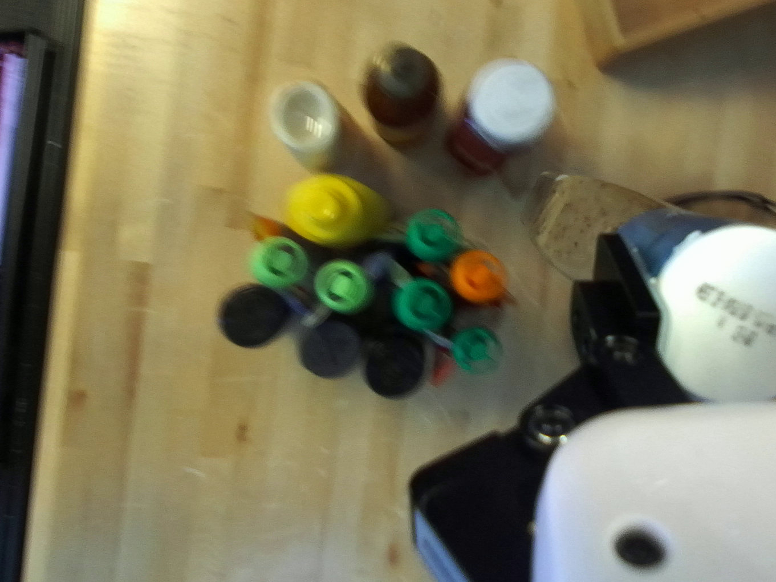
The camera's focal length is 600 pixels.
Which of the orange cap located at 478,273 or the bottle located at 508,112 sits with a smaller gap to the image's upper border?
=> the bottle
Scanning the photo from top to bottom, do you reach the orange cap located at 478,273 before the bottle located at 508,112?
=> no
